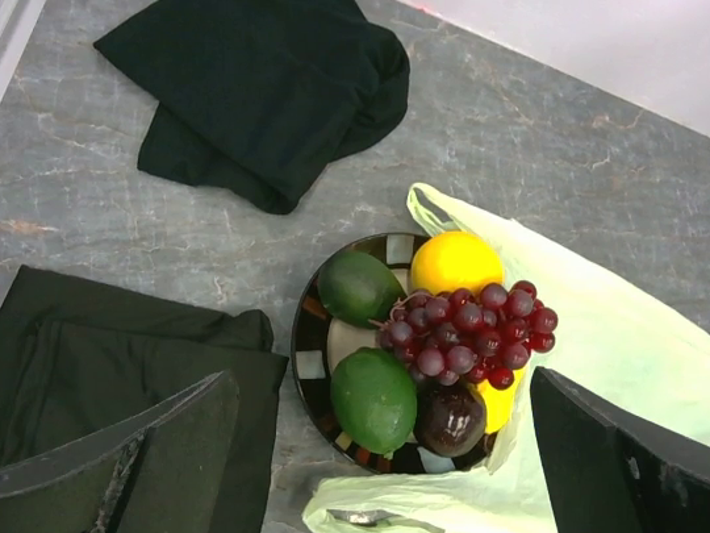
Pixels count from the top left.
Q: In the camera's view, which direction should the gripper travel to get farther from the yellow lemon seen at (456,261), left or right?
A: left
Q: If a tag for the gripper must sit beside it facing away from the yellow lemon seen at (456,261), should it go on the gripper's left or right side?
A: left
